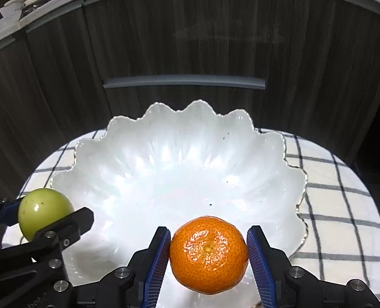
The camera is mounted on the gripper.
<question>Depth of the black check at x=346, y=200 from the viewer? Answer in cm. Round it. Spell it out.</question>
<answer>twenty-three centimetres</answer>
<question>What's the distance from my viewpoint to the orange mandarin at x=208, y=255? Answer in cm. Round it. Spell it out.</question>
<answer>ten centimetres</answer>
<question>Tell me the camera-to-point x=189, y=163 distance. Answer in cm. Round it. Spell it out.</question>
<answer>thirty centimetres</answer>
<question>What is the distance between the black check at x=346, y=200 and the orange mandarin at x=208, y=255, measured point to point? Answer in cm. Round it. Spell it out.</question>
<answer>twenty-five centimetres</answer>
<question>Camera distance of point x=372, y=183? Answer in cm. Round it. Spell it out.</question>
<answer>fifty-two centimetres</answer>
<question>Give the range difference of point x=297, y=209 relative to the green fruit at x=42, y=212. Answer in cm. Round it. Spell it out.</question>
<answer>six centimetres</answer>
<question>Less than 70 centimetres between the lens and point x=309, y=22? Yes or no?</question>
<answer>yes</answer>
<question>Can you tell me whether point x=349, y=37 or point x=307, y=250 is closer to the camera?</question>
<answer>point x=307, y=250</answer>
